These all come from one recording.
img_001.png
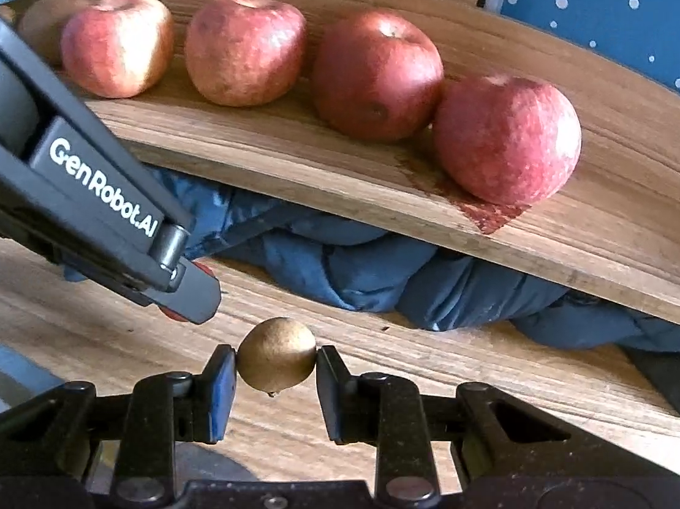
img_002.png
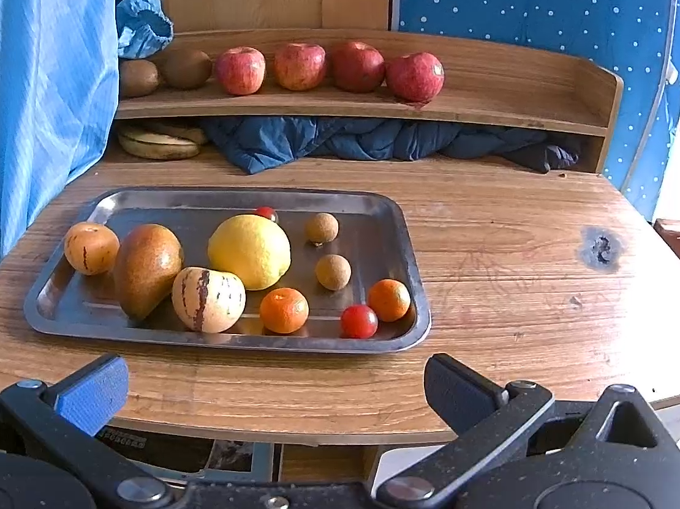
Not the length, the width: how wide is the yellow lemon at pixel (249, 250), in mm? About 61 mm.
